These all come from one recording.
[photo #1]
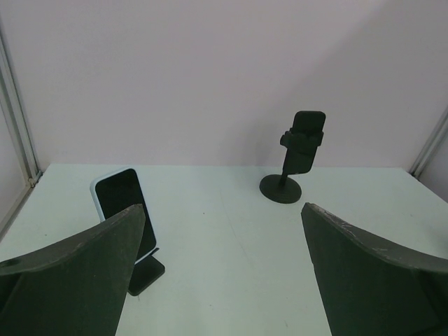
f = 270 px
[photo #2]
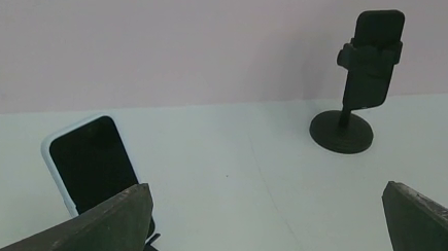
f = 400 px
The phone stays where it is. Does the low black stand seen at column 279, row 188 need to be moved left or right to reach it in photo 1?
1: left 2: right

1: left

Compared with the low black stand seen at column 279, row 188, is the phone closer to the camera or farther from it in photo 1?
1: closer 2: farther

1: closer

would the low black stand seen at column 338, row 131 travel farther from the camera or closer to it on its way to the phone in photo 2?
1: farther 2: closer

2: closer

